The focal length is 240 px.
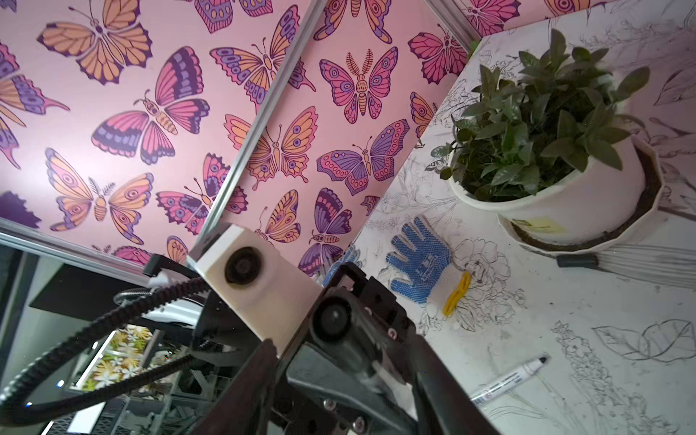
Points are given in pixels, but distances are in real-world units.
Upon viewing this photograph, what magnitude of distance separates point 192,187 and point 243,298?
66.3 centimetres

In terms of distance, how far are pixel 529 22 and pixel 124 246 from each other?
1.140m

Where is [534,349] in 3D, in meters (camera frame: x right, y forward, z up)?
(0.232, 0.293, -0.154)

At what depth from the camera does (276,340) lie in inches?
6.14

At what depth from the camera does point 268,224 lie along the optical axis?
0.758m

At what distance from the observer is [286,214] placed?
758 millimetres

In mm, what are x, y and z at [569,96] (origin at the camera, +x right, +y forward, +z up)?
(194, 208, 92)

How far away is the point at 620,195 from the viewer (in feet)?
0.804

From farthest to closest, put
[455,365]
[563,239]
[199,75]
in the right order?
[199,75], [455,365], [563,239]

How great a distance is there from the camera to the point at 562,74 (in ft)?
0.698

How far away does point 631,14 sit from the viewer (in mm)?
353

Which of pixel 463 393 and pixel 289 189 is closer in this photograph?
pixel 463 393

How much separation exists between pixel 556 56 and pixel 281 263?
0.900ft

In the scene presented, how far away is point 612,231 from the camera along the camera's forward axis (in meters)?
0.273

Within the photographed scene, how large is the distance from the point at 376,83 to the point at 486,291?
1.810 feet

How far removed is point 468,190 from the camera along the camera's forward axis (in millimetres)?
298

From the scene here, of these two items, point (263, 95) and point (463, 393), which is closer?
point (463, 393)
